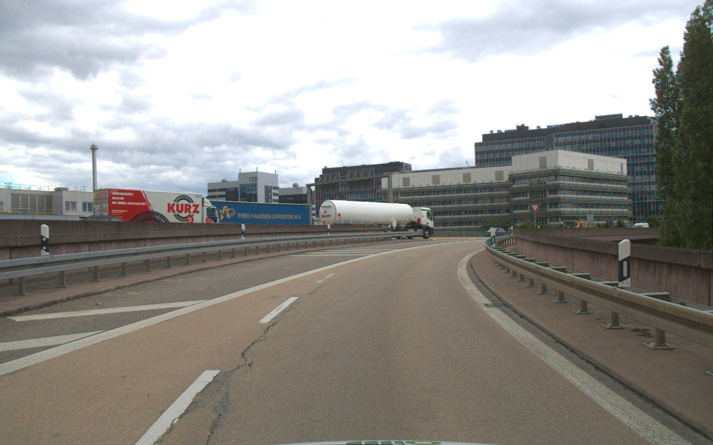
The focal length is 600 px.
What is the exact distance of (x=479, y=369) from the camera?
21.0ft

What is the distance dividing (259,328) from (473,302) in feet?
16.2

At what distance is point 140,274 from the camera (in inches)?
604

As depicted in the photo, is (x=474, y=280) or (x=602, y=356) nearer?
(x=602, y=356)

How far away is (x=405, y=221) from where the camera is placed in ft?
199

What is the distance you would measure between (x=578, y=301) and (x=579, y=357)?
3.98 metres

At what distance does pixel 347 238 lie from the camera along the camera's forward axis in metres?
37.5

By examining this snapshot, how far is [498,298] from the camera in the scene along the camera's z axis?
12.4 meters

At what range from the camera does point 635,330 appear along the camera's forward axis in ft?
26.2

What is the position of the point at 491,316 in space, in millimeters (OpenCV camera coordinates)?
(2164, 1560, 10015)

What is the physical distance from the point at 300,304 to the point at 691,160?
28.0 metres

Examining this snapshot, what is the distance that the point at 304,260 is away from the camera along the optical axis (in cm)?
2332

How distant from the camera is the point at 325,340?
7.85m

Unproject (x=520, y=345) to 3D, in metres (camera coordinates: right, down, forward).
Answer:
(2.04, 1.56, 7.75)

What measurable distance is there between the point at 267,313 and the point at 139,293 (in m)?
3.74

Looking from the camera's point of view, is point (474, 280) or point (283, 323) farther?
point (474, 280)

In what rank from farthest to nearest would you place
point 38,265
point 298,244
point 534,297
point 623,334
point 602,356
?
point 298,244 > point 534,297 > point 38,265 > point 623,334 > point 602,356

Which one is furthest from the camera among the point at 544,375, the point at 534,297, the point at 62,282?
the point at 62,282

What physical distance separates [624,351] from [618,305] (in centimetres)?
66

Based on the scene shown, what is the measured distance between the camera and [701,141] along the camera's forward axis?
31218mm

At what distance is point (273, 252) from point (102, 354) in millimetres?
20689

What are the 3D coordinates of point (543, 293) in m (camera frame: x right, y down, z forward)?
(3.65, 1.43, 12.08)
